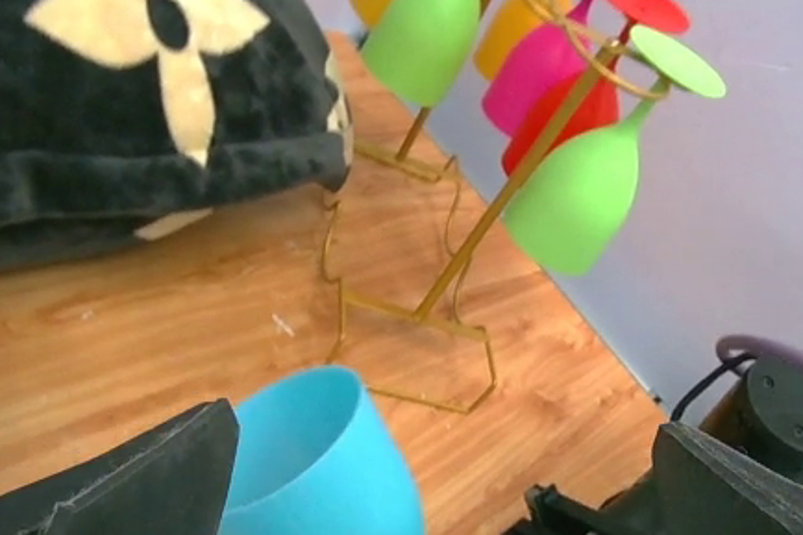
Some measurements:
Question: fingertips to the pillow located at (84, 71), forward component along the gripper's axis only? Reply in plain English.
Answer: Ignoring sideways offset, the pillow located at (84, 71) is ahead of the fingertips along the gripper's pointing direction by 300 millimetres.

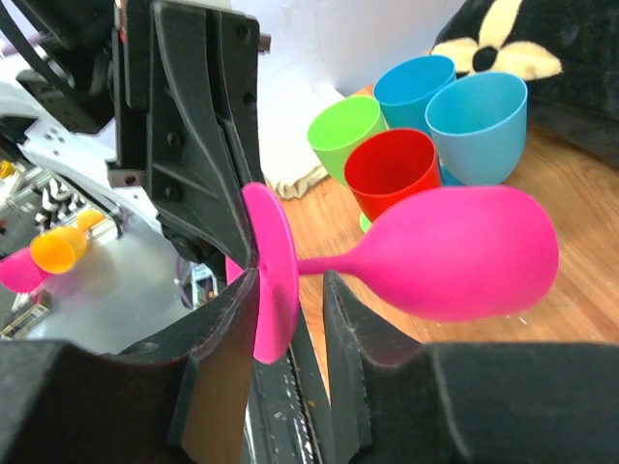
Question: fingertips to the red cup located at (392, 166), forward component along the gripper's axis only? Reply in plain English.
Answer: Ignoring sideways offset, the red cup located at (392, 166) is ahead of the fingertips along the gripper's pointing direction by 209 millimetres.

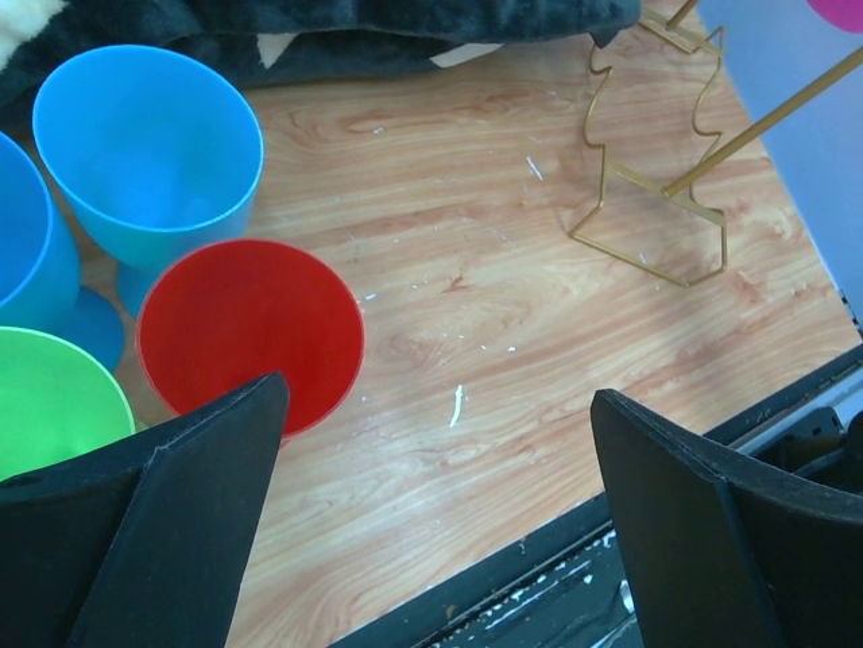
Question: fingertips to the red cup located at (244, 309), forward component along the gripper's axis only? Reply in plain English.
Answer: Ignoring sideways offset, the red cup located at (244, 309) is ahead of the fingertips along the gripper's pointing direction by 85 millimetres.

